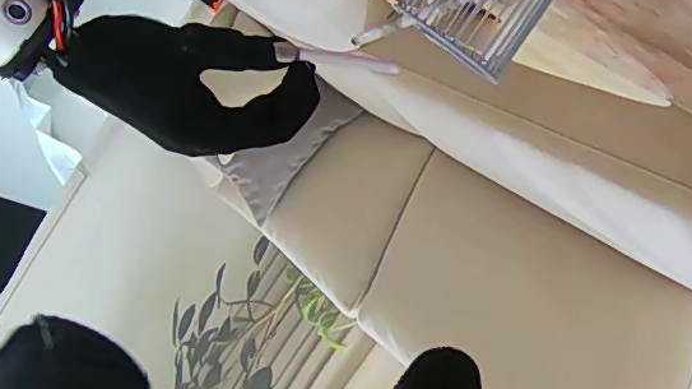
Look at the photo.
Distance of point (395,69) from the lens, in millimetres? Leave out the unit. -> 911
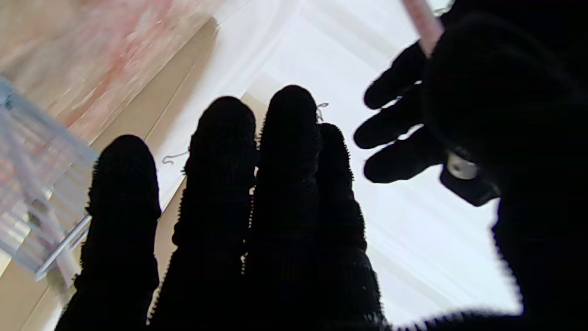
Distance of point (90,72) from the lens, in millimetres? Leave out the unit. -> 303
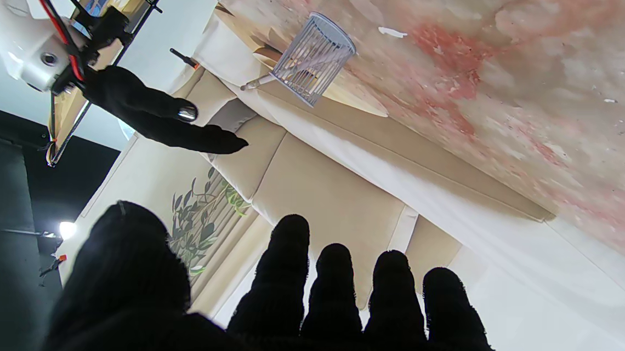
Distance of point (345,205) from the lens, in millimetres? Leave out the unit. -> 669
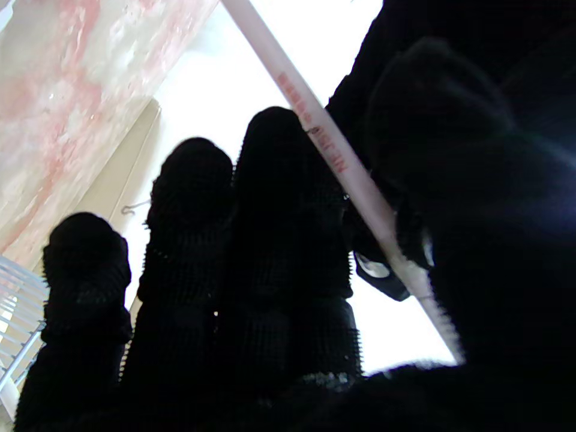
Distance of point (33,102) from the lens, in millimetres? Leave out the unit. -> 222
